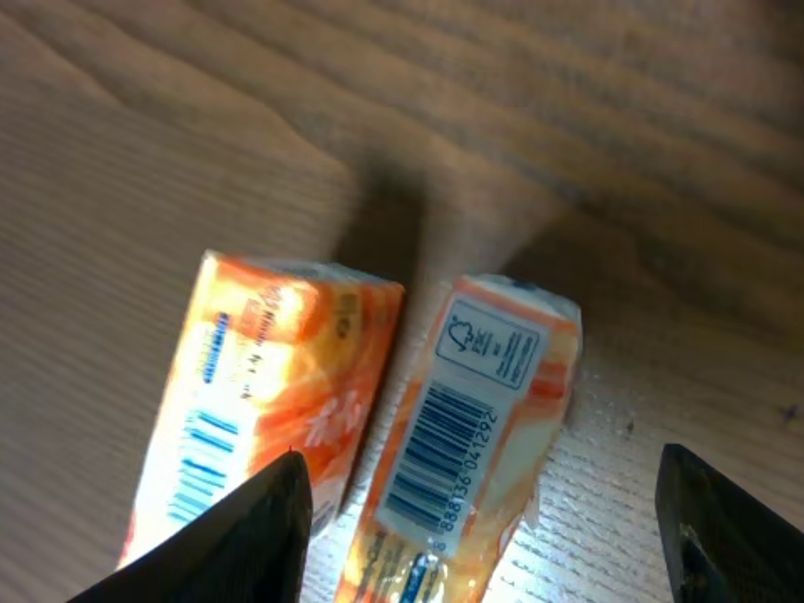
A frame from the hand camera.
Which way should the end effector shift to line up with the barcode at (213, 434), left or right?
I'd say left.
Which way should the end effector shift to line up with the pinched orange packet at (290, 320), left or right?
I'd say left.
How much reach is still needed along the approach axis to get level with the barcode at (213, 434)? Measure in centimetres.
Around 1.2 cm forward.
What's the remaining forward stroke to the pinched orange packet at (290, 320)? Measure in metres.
0.019 m from the fingertips.
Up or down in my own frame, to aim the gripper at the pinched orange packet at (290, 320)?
Move up.
